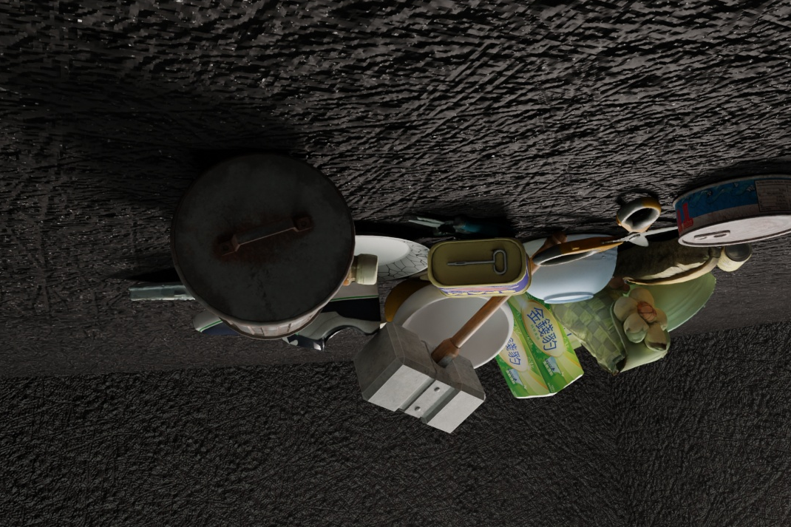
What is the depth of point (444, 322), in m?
0.934
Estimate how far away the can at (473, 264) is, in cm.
78.5
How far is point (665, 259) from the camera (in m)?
0.916
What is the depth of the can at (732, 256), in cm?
99.5
